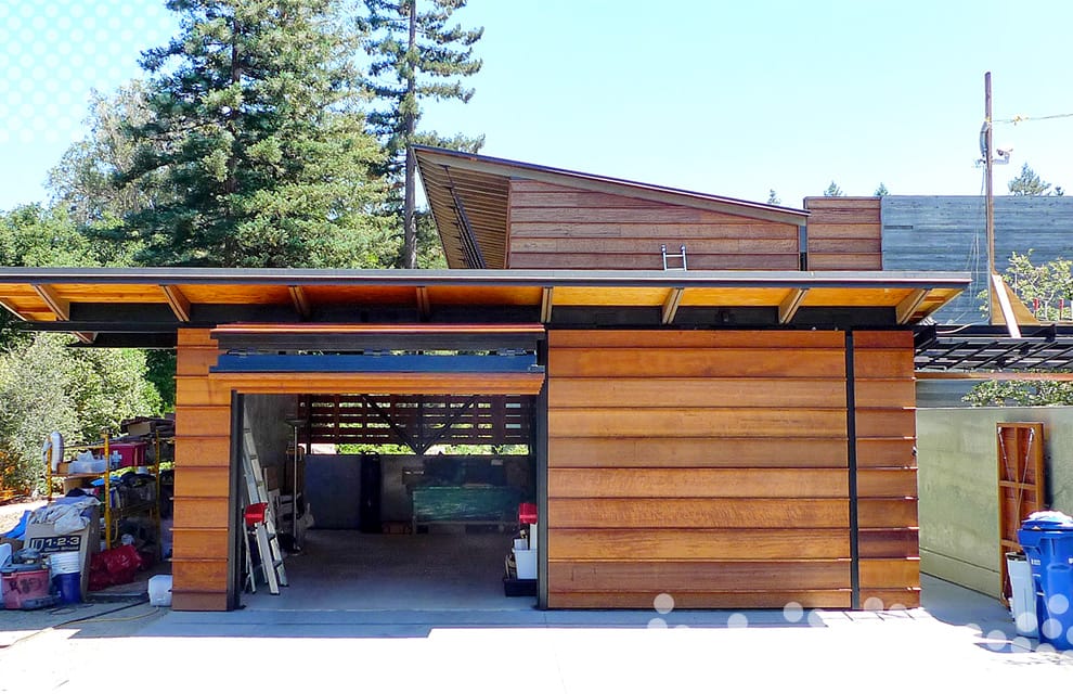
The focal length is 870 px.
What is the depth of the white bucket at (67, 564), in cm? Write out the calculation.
Opposite edges: (49, 564), (82, 560)
Real span ≈ 32.0 cm
Apparent span = √((82 − 49)² + (564 − 560)²) = 33 px
Depth = focal length × real span ÷ apparent span = 870 × 32.0 ÷ 33 = 843.6 cm
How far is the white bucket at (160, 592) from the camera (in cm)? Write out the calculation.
Opposite edges: (160, 574), (160, 607)
Real span ≈ 30.1 cm
Apparent span = 607 − 574 = 33 px
Depth = focal length × real span ÷ apparent span = 870 × 30.1 ÷ 33 = 793.5 cm
